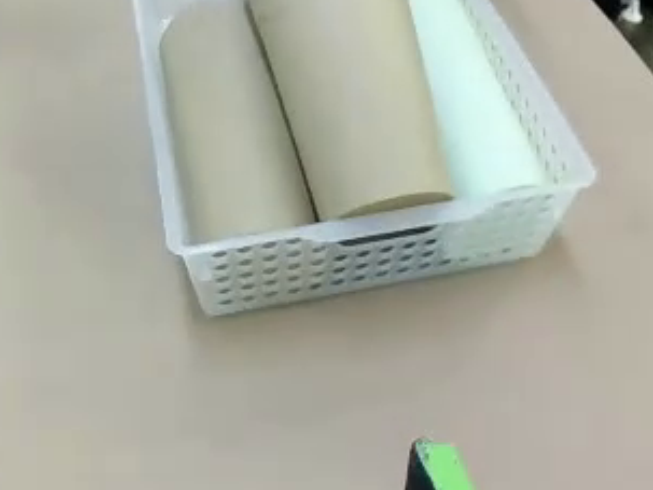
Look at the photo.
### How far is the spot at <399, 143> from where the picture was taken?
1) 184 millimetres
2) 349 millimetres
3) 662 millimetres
2

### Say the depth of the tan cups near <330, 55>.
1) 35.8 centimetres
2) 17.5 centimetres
1

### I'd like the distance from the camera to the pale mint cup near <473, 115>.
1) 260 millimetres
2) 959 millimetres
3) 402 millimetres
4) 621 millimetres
3

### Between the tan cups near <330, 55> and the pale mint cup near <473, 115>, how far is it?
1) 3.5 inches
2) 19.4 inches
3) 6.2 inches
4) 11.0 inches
1

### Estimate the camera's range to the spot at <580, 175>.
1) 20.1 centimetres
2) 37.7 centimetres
2

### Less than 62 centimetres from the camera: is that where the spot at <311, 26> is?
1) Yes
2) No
1

